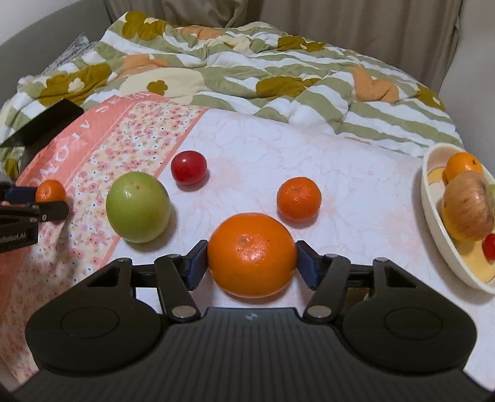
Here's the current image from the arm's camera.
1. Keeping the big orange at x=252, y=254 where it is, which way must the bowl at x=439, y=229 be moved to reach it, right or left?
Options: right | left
left
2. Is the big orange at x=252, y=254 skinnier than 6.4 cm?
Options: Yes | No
Yes
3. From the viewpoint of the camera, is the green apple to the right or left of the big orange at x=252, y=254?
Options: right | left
left
